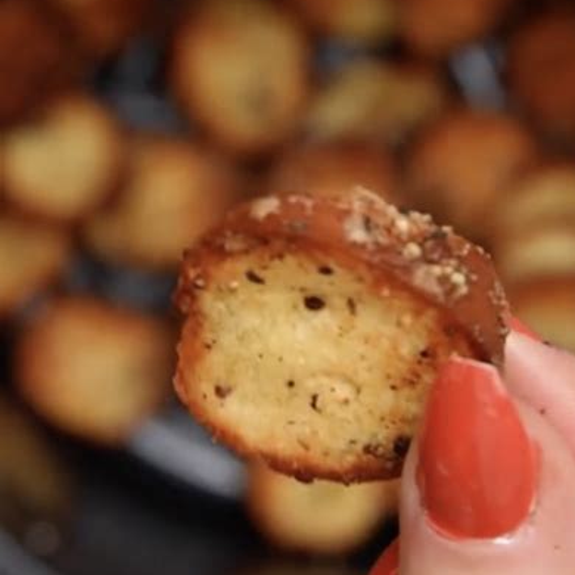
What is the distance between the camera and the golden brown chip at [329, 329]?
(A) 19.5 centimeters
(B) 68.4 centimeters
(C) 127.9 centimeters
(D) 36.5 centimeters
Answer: (A) 19.5 centimeters
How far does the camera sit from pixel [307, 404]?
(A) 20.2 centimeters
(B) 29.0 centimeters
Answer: (A) 20.2 centimeters
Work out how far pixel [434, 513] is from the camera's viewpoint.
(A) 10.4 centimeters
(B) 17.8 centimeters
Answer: (B) 17.8 centimeters
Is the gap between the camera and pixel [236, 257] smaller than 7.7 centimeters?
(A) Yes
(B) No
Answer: (B) No
